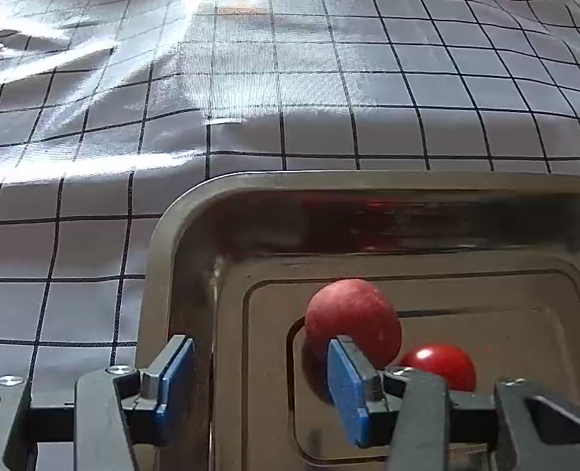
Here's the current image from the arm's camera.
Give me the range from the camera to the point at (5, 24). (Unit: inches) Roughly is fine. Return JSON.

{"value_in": 15}

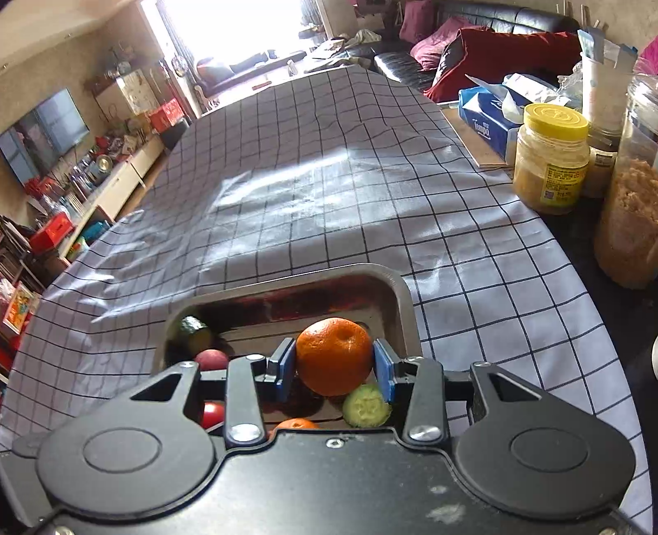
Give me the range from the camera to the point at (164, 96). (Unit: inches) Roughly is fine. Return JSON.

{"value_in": 126}

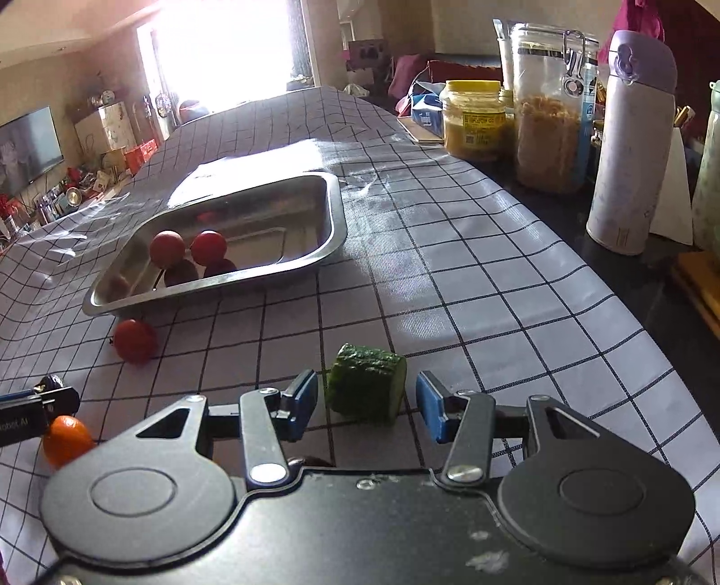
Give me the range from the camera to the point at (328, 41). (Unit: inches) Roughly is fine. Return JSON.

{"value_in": 122}

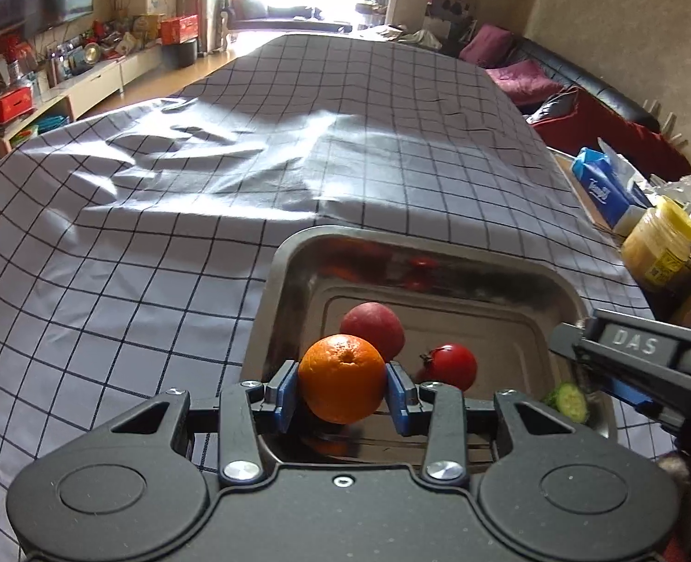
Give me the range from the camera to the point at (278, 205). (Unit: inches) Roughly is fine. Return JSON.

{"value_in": 12}

